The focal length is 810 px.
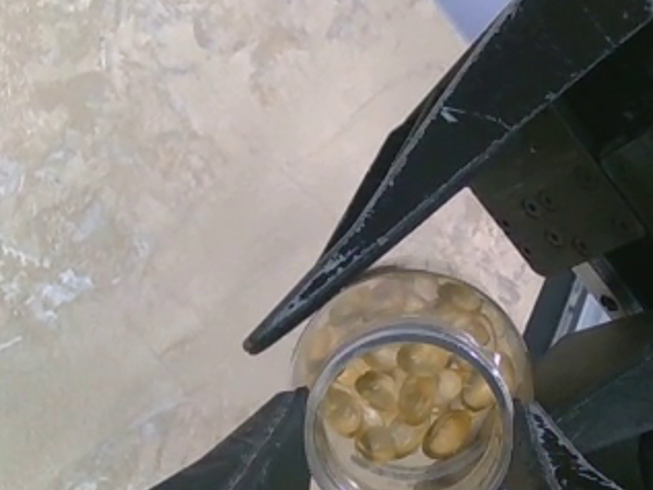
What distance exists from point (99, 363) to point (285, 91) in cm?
19.7

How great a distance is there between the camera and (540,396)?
0.611 ft

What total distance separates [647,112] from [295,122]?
1.024 ft

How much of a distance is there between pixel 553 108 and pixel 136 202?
9.69 inches

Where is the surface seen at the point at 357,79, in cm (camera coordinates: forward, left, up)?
(51.5, -2.1, 10.4)

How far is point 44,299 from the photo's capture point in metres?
0.345

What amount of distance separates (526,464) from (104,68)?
13.46 inches

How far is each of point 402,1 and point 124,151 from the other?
0.878 feet

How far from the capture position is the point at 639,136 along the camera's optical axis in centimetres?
16.7

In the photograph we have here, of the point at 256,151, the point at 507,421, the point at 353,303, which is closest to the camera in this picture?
the point at 507,421

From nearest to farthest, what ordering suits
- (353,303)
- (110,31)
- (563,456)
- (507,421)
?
(563,456) → (507,421) → (353,303) → (110,31)

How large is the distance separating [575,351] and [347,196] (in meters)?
0.283

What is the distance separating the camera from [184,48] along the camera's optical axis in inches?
17.21

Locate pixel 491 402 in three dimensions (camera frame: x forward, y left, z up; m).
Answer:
(0.138, -0.029, -0.028)

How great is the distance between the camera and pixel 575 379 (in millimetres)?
180

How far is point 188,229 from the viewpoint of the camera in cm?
39.9

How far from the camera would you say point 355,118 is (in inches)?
19.72

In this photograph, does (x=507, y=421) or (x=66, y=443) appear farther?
(x=66, y=443)

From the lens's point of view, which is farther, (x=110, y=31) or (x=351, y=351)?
(x=110, y=31)

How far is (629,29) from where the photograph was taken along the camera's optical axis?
0.140m

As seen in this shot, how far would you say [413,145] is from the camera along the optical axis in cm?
17.2

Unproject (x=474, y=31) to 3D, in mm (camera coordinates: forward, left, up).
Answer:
(649, -121, 173)

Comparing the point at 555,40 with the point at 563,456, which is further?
the point at 555,40
